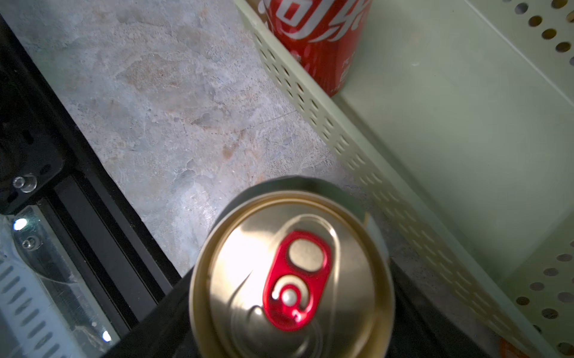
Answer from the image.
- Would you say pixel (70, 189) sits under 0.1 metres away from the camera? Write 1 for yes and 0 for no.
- 0
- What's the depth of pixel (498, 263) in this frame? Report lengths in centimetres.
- About 16.3 centimetres.
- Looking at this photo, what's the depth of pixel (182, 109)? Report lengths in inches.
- About 7.8 inches.
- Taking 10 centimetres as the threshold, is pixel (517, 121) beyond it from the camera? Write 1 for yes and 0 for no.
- 1
